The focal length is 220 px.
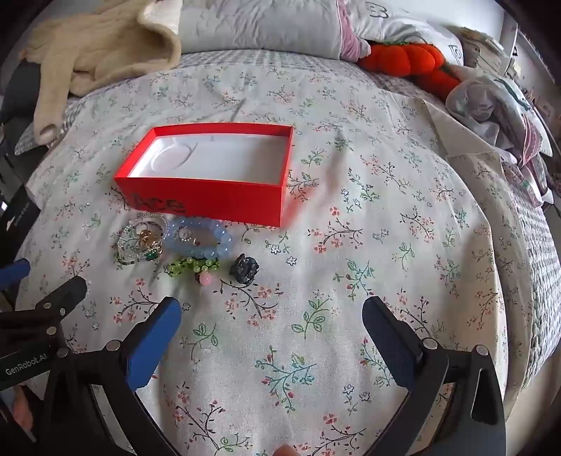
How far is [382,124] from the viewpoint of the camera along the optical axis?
0.363 meters

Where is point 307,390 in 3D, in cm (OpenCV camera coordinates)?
(2.5, 11.8, 13.5)

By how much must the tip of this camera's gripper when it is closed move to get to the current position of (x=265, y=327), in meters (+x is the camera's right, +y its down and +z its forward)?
(-0.008, 0.034, 0.030)

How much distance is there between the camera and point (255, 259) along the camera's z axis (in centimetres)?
19.4

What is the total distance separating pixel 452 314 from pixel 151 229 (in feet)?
1.146

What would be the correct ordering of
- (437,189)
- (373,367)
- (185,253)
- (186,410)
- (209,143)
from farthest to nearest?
(437,189) > (209,143) > (185,253) > (373,367) > (186,410)

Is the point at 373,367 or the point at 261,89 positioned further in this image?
the point at 261,89

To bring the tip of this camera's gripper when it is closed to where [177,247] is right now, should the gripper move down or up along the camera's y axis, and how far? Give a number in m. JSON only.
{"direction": "up", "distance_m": 0.027}

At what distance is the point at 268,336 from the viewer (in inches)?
6.11

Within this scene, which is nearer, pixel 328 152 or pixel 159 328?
pixel 159 328

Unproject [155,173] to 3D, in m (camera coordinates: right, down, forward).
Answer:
(-0.133, -0.071, 0.206)

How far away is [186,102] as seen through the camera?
14.87 inches

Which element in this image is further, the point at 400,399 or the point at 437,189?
the point at 437,189

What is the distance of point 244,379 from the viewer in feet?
0.444

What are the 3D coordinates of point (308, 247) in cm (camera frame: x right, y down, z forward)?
(3.3, 1.0, 20.6)

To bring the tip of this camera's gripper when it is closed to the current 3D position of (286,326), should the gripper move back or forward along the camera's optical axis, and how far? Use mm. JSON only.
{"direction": "forward", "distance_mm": 32}

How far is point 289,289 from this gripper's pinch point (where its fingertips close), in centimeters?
5.5

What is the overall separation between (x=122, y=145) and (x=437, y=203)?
0.509 metres

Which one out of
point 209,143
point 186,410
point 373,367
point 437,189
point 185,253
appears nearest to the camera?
point 186,410

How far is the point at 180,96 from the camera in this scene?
14.97 inches

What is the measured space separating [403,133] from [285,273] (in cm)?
40.3

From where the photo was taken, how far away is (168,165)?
0.698ft

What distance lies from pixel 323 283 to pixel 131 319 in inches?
7.17

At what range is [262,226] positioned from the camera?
0.694 feet

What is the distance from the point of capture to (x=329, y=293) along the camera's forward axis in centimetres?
18.1

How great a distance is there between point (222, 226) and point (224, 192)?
0.043 meters

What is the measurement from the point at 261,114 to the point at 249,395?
382mm
